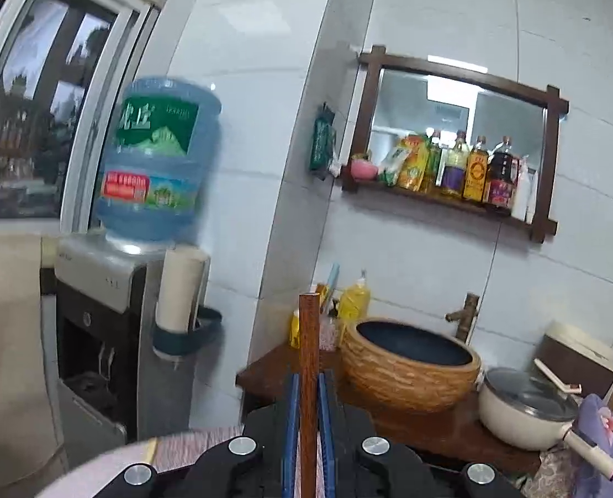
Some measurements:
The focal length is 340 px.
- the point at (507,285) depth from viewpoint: 99 cm
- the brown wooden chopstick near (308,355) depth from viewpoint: 11 cm
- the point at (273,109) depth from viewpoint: 82 cm
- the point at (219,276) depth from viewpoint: 87 cm
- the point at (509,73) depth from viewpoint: 97 cm
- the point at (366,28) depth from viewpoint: 113 cm
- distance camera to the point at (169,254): 65 cm
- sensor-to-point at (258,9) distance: 84 cm
